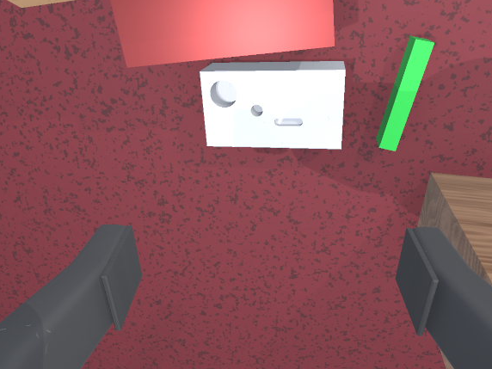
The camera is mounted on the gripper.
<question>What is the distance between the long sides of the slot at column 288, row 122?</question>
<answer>0.5 cm.</answer>
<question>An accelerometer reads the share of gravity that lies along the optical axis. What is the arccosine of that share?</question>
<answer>29 degrees.</answer>
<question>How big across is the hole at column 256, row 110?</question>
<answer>0.8 cm.</answer>
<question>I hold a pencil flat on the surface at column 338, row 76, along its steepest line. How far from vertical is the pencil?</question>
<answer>90 degrees.</answer>
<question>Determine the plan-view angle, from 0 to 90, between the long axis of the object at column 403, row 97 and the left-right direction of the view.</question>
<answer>81 degrees.</answer>
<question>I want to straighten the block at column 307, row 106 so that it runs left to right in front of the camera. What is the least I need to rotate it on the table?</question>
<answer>3 degrees.</answer>
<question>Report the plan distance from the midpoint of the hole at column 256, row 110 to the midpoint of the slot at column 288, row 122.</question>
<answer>2.1 cm.</answer>
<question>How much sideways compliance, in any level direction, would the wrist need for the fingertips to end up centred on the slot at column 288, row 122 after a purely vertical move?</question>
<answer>0.7 cm.</answer>
